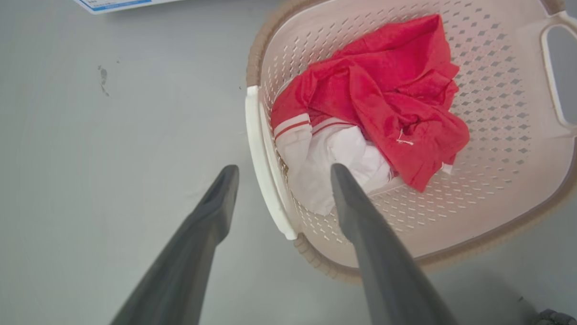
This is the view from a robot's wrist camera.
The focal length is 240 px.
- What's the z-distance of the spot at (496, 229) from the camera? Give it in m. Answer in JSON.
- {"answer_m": 0.208}
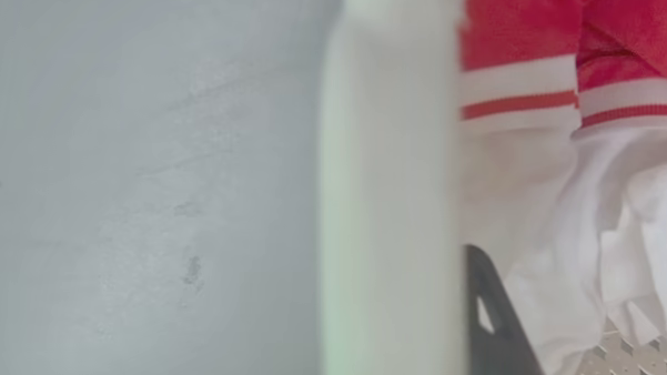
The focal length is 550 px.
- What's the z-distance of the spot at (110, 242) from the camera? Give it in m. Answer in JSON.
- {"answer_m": 0.355}
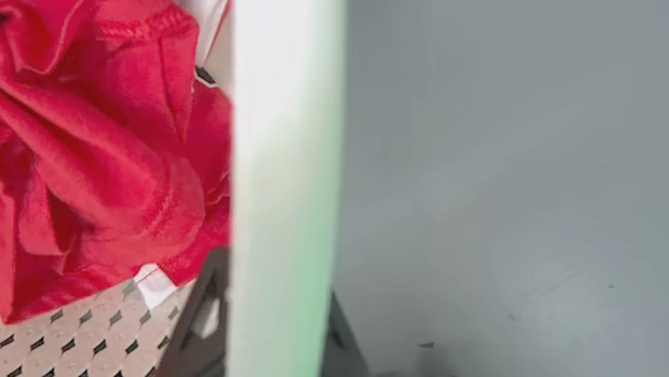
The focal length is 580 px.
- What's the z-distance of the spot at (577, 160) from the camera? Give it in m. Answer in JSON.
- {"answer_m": 0.457}
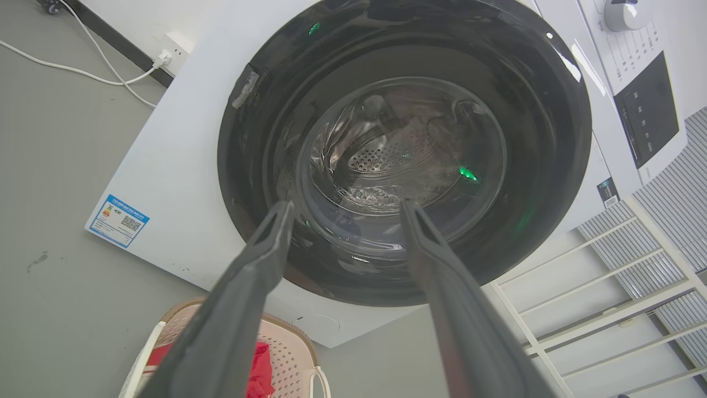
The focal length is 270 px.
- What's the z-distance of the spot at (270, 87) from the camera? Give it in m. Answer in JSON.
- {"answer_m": 0.306}
